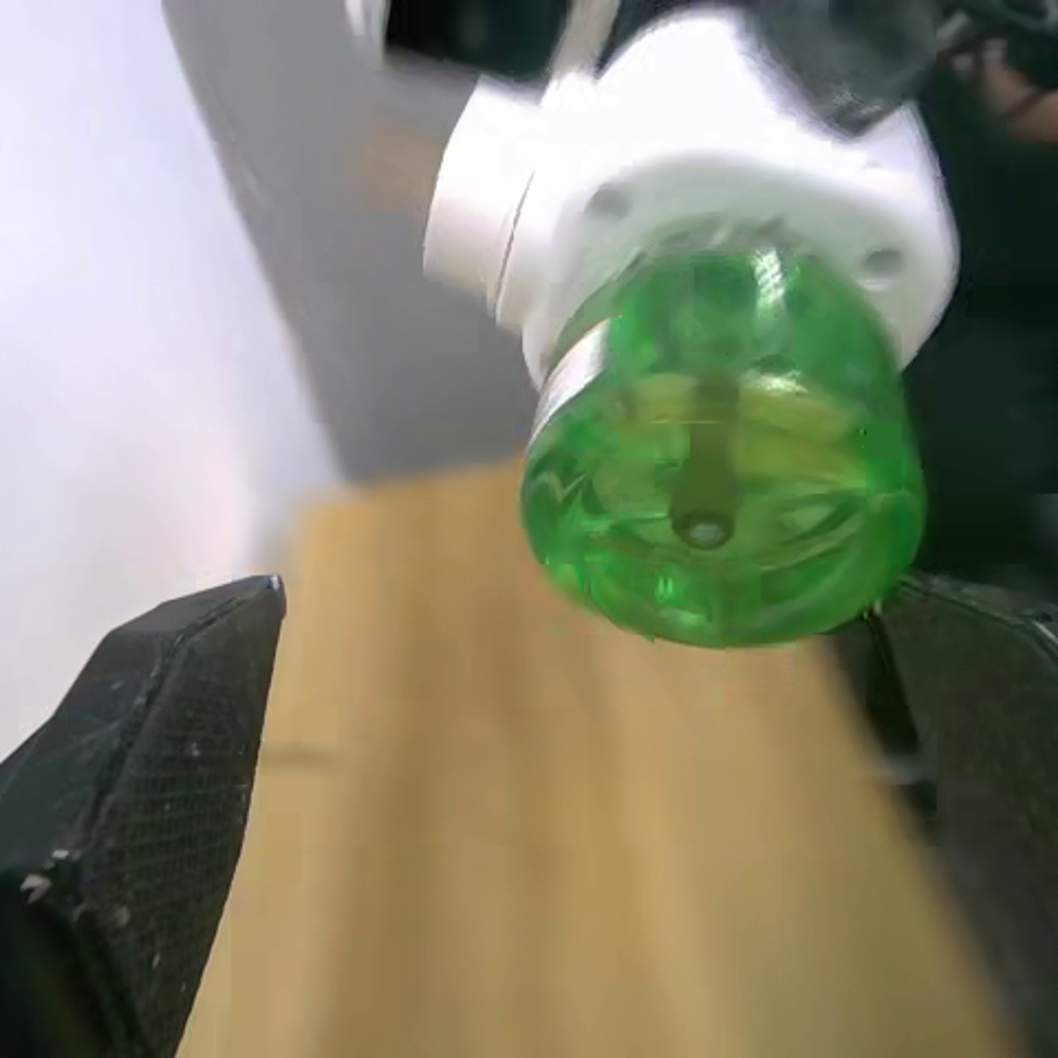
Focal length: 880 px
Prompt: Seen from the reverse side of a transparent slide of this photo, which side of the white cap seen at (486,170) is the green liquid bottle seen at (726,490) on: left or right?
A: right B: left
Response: B

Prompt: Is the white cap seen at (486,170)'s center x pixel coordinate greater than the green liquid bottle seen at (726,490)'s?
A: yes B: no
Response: B

